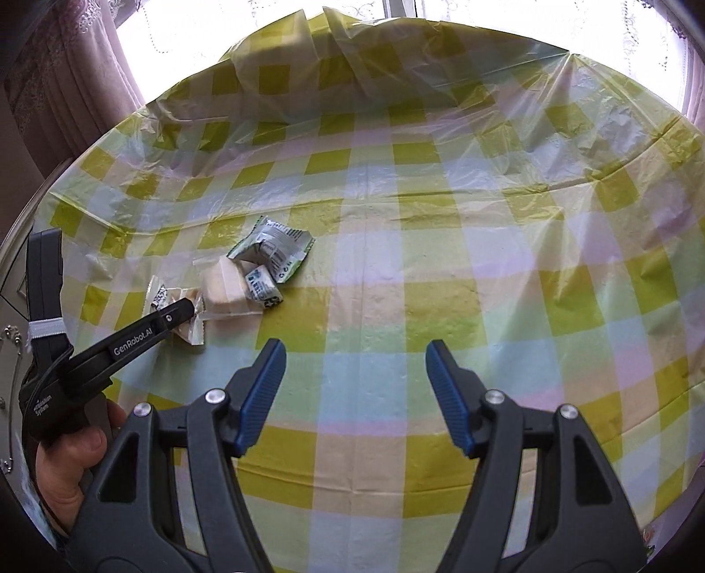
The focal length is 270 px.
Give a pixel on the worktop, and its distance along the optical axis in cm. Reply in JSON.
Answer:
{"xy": [440, 273], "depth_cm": 20.2}

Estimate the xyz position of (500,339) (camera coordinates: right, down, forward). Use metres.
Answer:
(0.099, 0.044, 0.164)

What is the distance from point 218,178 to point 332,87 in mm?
233

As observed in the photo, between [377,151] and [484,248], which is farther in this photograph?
[377,151]

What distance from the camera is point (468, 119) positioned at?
31.3 centimetres

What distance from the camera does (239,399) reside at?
73 millimetres

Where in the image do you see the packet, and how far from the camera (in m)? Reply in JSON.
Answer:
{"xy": [192, 330], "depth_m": 0.195}

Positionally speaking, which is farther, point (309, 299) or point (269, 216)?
point (269, 216)

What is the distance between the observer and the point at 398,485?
4.84 inches

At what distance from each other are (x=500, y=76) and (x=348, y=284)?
0.40m

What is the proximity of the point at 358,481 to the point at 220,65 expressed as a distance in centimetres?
58.4

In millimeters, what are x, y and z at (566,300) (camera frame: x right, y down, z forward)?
(164, 20, 165)

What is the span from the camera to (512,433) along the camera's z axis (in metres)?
0.05

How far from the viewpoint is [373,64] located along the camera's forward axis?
0.33 metres

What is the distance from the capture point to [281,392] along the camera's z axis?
0.17 m

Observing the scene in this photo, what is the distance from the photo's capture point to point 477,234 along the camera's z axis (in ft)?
0.72

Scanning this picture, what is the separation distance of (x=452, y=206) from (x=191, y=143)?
17.46 inches

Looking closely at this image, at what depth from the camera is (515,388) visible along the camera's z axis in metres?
0.14

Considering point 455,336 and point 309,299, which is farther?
point 309,299
